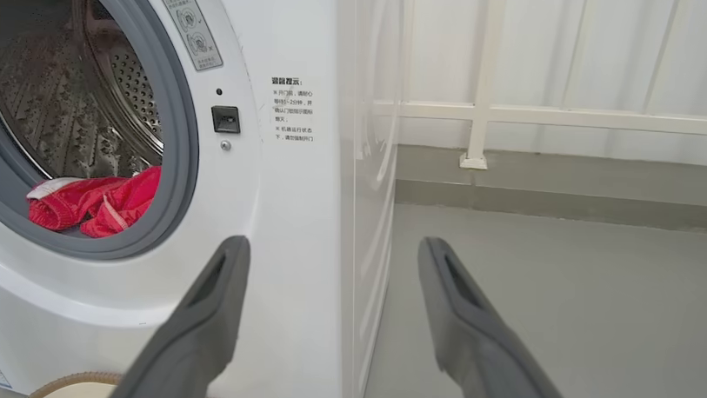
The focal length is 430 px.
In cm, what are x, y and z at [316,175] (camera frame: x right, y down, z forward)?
(-2.9, -1.8, 32.6)

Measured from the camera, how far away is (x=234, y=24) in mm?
282

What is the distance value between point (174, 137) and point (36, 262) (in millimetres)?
283

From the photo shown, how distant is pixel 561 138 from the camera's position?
120.1cm

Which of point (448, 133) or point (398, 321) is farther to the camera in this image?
point (448, 133)

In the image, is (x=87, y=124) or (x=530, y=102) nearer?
(x=87, y=124)

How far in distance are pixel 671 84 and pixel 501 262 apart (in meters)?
0.660

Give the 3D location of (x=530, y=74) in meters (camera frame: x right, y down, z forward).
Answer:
(0.457, -0.323, 1.117)

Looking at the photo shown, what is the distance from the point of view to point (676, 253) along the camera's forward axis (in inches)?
37.01

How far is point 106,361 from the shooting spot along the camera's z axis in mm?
501

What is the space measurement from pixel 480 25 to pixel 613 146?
0.503 meters

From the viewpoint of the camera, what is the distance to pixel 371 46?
1.278 ft

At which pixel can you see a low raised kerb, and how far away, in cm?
(635, 194), 102.6 cm

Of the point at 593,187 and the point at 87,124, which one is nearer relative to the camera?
the point at 87,124

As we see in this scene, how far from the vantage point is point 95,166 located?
64.0cm

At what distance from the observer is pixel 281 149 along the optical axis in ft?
1.050

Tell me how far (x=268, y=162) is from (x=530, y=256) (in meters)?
0.761

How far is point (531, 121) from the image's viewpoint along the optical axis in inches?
42.90
